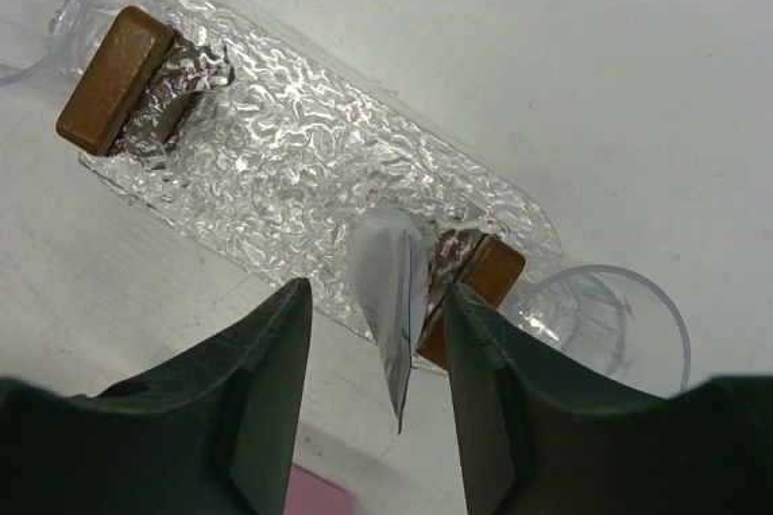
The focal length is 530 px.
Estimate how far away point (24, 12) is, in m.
0.277
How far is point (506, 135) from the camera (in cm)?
29.7
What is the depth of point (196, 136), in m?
0.284
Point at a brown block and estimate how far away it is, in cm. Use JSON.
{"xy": [135, 46], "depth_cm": 20.3}
